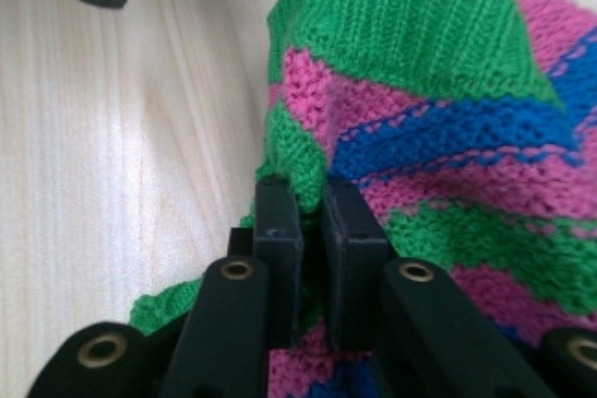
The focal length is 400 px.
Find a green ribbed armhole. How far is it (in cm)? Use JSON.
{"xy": [355, 13], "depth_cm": 9.1}
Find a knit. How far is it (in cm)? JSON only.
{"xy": [462, 91], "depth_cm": 8.4}
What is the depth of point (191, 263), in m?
0.13
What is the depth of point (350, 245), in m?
0.07
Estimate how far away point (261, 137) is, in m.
0.14
